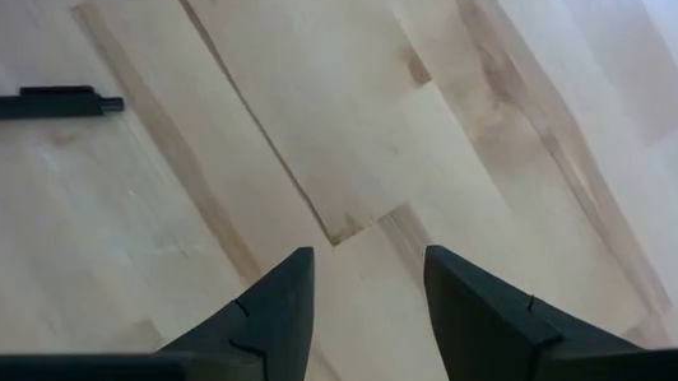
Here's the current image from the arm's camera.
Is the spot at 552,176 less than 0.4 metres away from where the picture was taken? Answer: yes
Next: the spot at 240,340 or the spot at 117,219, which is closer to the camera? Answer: the spot at 240,340
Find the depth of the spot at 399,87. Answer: 0.212 metres
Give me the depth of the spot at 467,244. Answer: 0.216 metres
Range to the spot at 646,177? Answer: 0.232 metres
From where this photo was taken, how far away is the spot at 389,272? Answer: 0.210 metres
